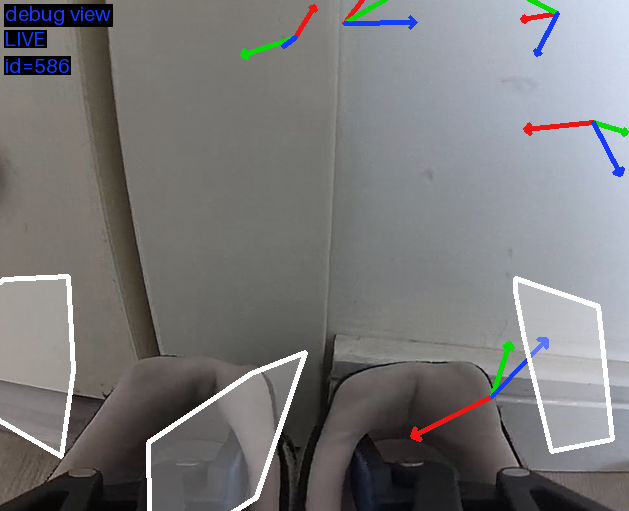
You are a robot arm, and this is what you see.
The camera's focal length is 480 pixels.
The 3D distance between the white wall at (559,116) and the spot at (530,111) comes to 1.1 centimeters.
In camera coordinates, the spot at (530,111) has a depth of 14.9 centimeters.
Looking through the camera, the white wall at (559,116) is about 14.8 centimeters away.
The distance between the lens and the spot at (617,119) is 14.5 centimeters.
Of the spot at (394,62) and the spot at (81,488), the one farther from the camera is the spot at (394,62).
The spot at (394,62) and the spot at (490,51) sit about 3.3 centimeters from each other.
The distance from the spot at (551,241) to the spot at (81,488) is 17.5 centimeters.
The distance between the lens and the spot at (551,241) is 17.2 centimeters.
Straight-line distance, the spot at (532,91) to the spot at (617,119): 3.6 centimeters.
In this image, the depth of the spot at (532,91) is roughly 14.6 centimeters.
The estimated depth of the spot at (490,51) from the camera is 14.1 centimeters.
